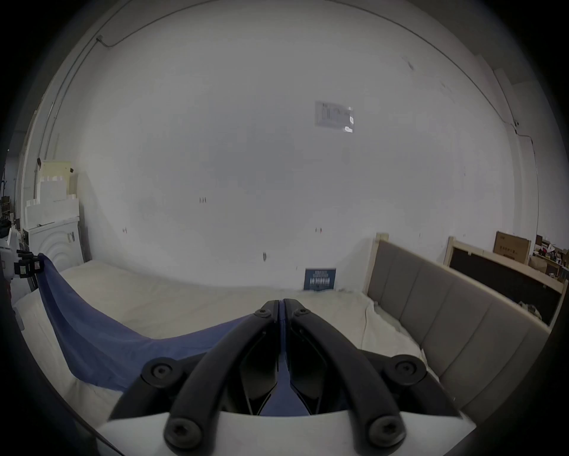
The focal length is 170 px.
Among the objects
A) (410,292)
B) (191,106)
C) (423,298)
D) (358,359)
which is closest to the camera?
(358,359)

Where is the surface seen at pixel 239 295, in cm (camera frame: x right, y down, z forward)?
(-22.3, 32.9, 76.7)

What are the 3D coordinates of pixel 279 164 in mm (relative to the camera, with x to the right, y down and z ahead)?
(-28, -316, 792)

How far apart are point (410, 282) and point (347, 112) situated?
2.950ft

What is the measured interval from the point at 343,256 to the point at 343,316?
35.6cm

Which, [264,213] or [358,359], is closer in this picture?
[358,359]

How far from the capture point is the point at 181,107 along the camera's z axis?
697mm

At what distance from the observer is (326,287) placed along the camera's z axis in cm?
90.9

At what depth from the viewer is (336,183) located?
82.0 centimetres

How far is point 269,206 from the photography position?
82.5 cm

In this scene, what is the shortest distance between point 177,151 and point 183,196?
10.33 inches

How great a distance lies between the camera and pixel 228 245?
84.4 cm

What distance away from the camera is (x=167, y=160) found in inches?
29.56

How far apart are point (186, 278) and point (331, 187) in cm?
96.2

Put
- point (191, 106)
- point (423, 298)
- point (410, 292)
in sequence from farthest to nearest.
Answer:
1. point (191, 106)
2. point (410, 292)
3. point (423, 298)

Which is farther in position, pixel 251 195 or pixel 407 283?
pixel 251 195

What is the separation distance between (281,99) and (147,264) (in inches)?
49.87

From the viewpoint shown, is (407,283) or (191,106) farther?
(191,106)

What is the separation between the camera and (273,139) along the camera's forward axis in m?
0.77

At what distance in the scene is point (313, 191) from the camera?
0.82 m

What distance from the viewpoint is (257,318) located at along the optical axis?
0.266 ft

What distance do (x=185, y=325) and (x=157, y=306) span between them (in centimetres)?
20.1

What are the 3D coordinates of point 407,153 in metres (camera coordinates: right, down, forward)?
(0.771, -0.466, 0.803)
